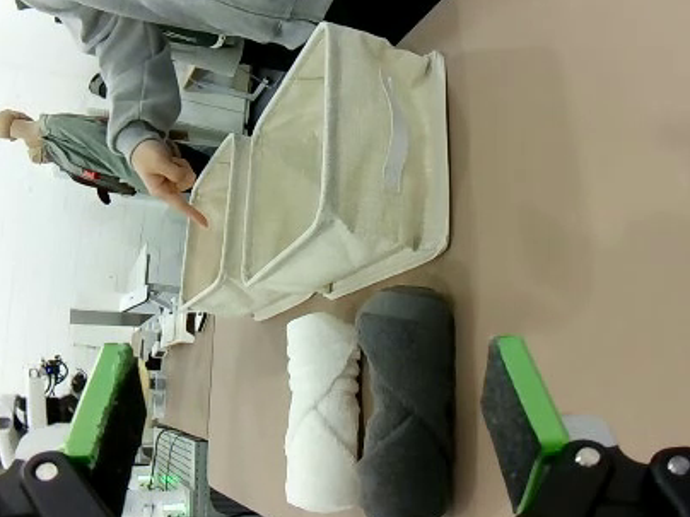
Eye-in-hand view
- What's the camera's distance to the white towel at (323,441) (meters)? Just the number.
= 0.606
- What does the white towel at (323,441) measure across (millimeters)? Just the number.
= 75
